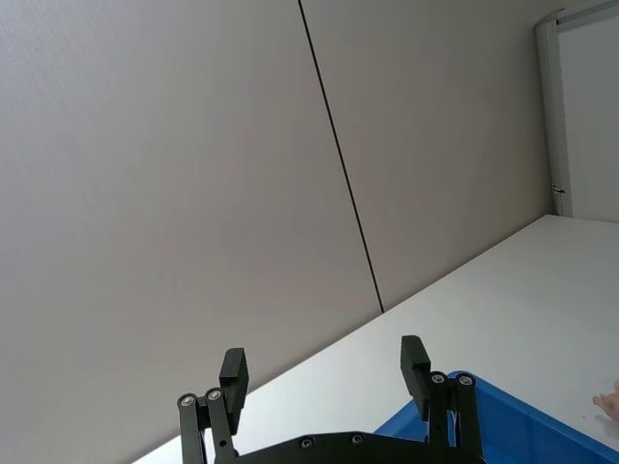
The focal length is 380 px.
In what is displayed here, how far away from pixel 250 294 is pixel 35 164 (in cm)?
27.6

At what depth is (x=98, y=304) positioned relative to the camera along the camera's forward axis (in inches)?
16.31

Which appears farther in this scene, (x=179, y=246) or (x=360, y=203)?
(x=360, y=203)

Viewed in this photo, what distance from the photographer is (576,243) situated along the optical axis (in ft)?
2.057

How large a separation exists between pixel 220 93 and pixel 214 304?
25.6 cm

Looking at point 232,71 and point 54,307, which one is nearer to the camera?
point 54,307

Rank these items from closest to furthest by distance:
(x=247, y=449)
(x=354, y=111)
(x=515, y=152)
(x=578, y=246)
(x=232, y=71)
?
1. (x=247, y=449)
2. (x=232, y=71)
3. (x=354, y=111)
4. (x=578, y=246)
5. (x=515, y=152)

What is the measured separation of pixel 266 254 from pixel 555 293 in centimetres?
40.2

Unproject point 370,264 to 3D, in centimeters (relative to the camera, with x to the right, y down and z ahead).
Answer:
(9.2, 5.9, 58.6)

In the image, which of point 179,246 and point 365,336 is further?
point 365,336

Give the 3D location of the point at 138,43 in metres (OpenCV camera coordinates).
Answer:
(-0.182, -0.193, 0.399)

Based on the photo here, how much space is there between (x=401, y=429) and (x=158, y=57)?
0.435 meters

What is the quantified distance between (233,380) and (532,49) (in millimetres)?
765

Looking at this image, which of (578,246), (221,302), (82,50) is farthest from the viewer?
(578,246)

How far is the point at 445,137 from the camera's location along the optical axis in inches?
24.16

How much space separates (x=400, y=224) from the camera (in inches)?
23.61

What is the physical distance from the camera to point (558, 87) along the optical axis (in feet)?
2.136

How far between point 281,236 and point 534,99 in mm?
546

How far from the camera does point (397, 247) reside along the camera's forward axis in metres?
0.605

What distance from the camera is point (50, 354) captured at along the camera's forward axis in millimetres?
398

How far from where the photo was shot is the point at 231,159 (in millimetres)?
463

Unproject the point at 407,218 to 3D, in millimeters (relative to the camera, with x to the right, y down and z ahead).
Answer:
(153, -12, 605)

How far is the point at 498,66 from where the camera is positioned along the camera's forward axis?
2.101 ft
